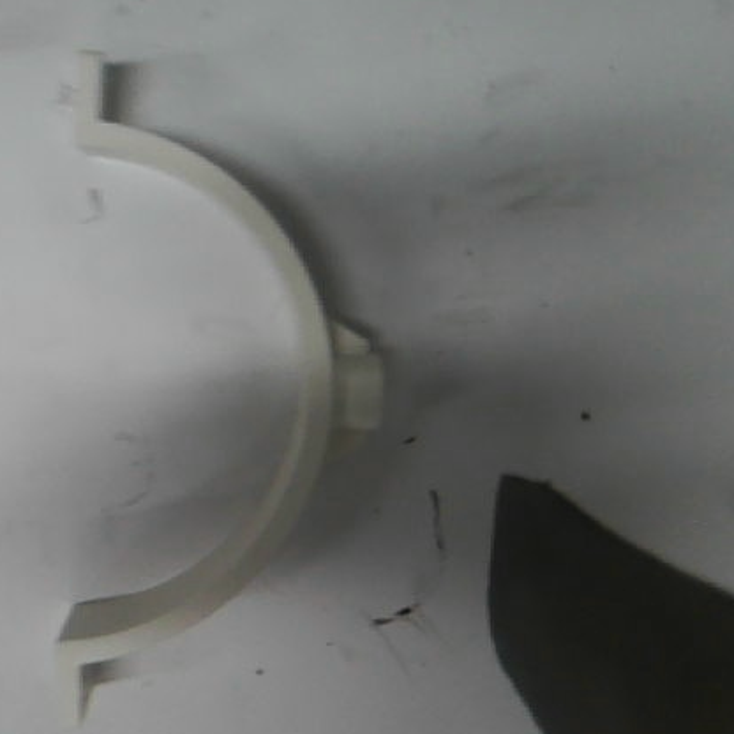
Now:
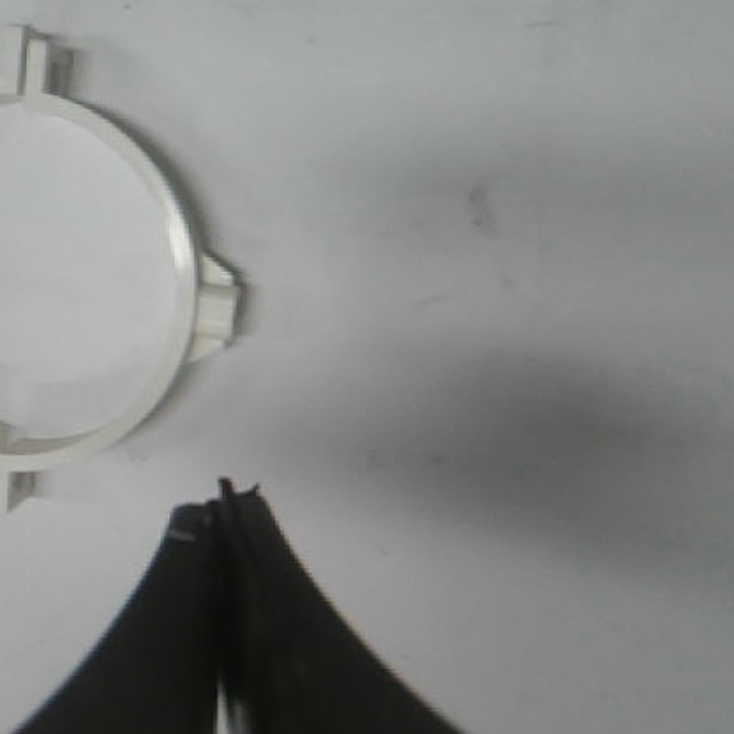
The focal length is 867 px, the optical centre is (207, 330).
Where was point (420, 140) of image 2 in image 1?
out of view
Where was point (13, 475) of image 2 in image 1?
out of view
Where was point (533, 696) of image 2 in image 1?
out of view
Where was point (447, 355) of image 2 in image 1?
out of view
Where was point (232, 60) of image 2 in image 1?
out of view
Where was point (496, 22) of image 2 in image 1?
out of view
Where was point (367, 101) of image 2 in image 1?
out of view
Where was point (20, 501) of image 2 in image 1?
out of view
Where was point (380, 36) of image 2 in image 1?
out of view
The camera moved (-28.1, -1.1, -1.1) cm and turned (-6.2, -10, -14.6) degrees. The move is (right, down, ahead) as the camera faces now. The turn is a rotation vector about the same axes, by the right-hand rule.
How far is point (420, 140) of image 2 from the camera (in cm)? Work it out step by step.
Match in image 1: out of view, so can't triangulate
Depth ~ 26.3 cm
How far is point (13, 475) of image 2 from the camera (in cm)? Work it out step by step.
Match in image 1: out of view, so can't triangulate
Depth ~ 29.5 cm
